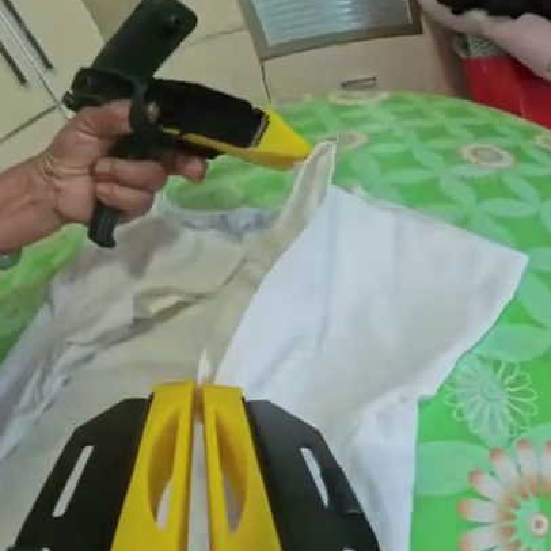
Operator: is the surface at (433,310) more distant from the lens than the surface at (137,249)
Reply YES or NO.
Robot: NO.
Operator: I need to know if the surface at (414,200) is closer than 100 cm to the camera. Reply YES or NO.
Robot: YES.
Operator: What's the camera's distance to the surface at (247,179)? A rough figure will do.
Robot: 52 cm.
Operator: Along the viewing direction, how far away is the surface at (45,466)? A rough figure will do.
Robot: 24 cm.
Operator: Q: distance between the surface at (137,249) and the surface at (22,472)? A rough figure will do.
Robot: 26 cm.
